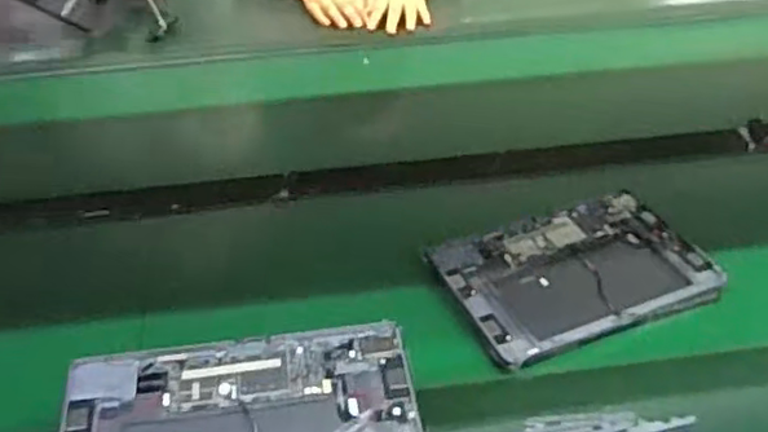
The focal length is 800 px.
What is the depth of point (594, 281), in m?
0.789
